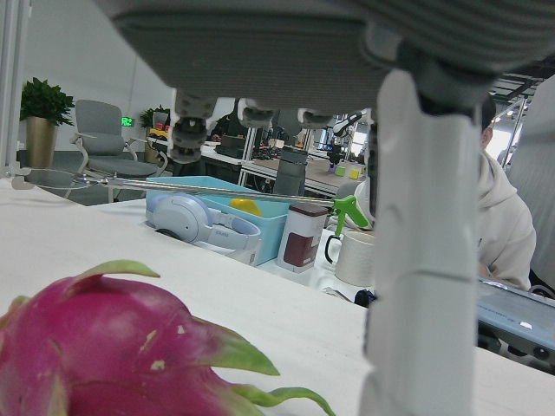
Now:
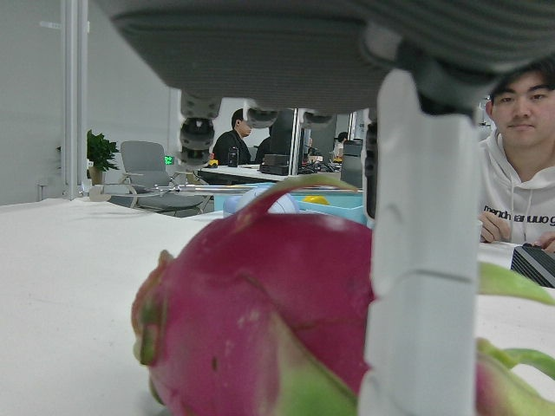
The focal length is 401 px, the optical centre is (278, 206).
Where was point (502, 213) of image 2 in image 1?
hidden
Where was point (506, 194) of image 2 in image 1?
hidden
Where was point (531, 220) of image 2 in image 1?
hidden
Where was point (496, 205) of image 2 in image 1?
hidden
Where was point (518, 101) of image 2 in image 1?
hidden
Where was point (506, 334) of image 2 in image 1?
[330, 363]
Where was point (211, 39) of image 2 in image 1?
on the gripper
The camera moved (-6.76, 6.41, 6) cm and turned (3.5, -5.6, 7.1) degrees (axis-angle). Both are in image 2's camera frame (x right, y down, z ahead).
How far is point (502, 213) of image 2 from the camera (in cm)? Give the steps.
In image 1: hidden, so can't triangulate
Estimated depth: about 109.3 cm
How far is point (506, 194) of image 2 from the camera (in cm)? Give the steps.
In image 1: hidden, so can't triangulate
Estimated depth: about 108.4 cm
